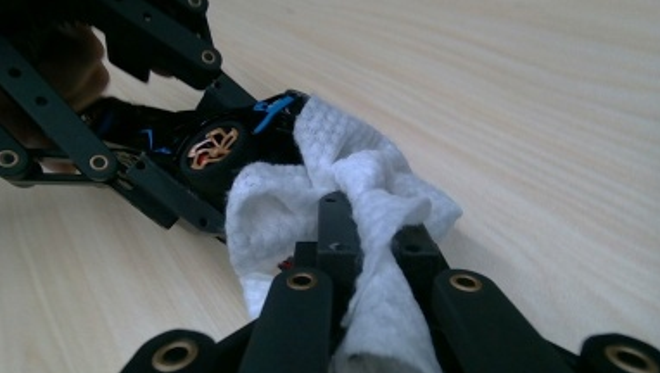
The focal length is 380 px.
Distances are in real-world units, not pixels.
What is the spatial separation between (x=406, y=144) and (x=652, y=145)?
0.353ft

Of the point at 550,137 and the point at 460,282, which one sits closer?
the point at 460,282

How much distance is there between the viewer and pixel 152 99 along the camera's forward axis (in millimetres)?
293

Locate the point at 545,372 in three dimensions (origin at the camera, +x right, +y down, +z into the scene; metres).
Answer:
(0.028, 0.024, 0.049)

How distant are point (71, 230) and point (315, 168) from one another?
7.51 inches

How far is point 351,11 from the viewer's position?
305 millimetres

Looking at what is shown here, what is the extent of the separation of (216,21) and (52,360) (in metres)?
0.303

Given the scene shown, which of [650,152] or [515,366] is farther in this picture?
[650,152]

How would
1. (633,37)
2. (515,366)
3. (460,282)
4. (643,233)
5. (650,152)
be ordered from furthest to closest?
(633,37)
(650,152)
(643,233)
(460,282)
(515,366)

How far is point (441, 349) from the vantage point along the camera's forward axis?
66mm

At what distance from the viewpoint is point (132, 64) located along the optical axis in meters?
0.155

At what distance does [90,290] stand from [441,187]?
184 millimetres

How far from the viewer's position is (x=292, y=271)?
0.235ft

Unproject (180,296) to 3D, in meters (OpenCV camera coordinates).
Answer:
(-0.071, 0.052, 0.175)

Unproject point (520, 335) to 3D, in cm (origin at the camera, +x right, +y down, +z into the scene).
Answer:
(2.8, 2.2, 5.5)

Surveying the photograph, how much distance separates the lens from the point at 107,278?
0.192 meters

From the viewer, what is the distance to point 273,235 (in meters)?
0.102

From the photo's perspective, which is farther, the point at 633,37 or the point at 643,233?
the point at 633,37

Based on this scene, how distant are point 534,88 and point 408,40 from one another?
93 millimetres

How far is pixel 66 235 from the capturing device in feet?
0.719

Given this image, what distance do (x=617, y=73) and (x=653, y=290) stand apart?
122 mm

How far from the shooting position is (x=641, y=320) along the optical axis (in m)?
0.127

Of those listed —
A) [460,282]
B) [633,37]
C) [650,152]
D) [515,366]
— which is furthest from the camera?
[633,37]
